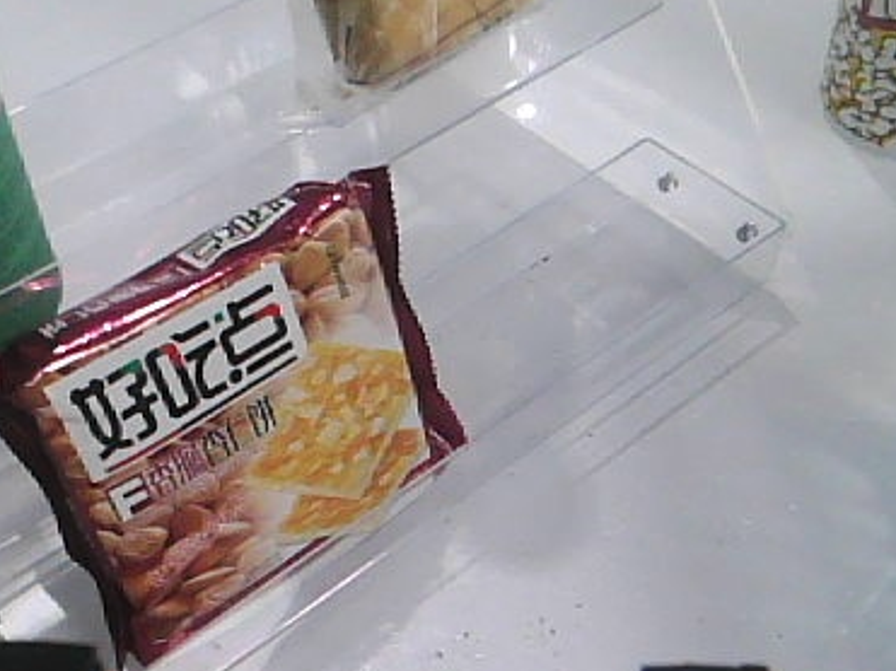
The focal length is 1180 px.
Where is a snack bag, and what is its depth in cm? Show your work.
Pixel: (216, 418)
Edge pixels: (58, 516), (410, 309)
Apparent size = √((410 - 58)² + (516 - 309)²) = 408 px
Physical size ≈ 13.2 cm
Distance = focal length · physical size / apparent size = 1180 · 13.2 / 408 = 38.2 cm
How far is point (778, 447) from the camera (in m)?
0.46
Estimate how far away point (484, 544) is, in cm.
43.7
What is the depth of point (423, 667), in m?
0.41
